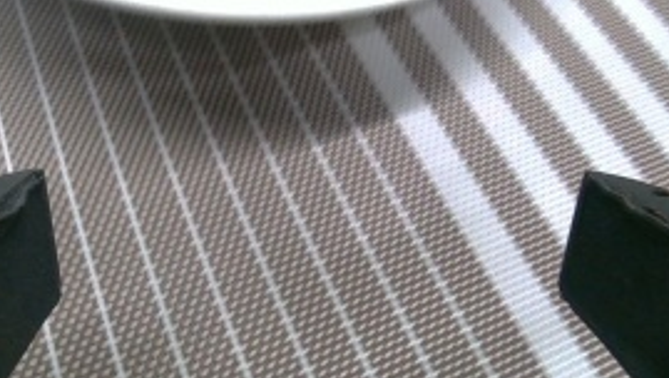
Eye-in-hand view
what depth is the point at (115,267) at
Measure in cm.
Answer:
12.3 cm
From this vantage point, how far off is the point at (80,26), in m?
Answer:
0.153 m
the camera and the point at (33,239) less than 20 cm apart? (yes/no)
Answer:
Yes
